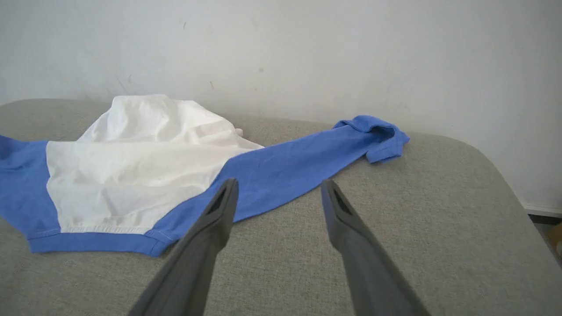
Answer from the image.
Of the spot at (385, 182) and the spot at (387, 81), the one with the larger depth is the spot at (387, 81).
From where the picture was taken, the spot at (427, 224) is about 10.0 in away.
From the camera's viewpoint, the farther of the spot at (395, 220) and the spot at (356, 57) is the spot at (356, 57).
Going straight from the spot at (378, 277) to the spot at (395, 220) covers 8.8 in.
From the viewpoint of this photo, the spot at (378, 277) is 2.4 in away.
The distance between the lens and the spot at (408, 205) is 10.7 in.
